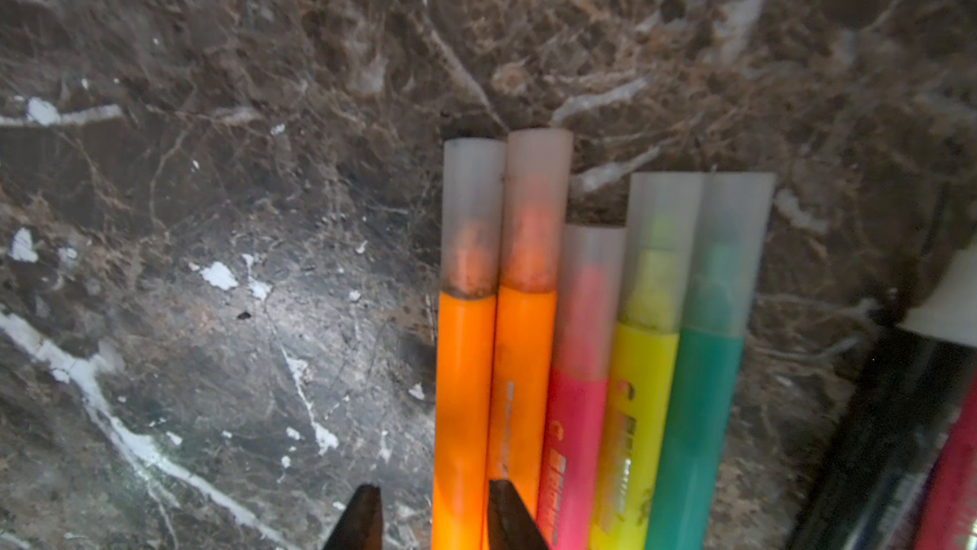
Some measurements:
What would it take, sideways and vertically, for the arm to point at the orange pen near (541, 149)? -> 2.4 cm right; 7.4 cm up
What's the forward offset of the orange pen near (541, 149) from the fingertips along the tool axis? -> ~3.0 cm
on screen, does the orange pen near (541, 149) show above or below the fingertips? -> above
